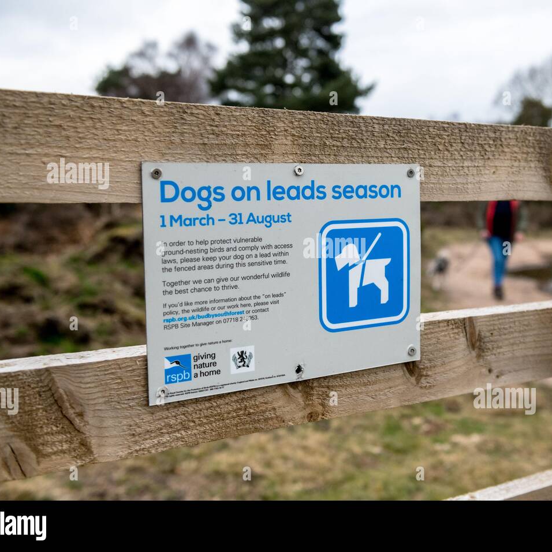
Input: would the white sign seen at x=276, y=272 be more than 20 cm across
True or false?
Output: True
Input: Please tell me the depth of the white sign seen at x=276, y=272 as seen from the camera.
Output: 110.8 cm
